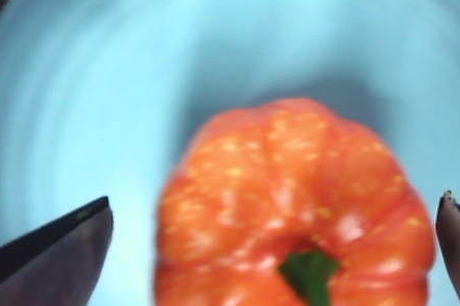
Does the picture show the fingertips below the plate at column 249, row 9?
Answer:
Yes.
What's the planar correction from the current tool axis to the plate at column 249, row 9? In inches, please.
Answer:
Left 0.4 in and up 1.9 in.
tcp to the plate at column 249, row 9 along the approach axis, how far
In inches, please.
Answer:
2.1 in.
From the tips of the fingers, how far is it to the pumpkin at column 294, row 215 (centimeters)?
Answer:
2.7 cm.
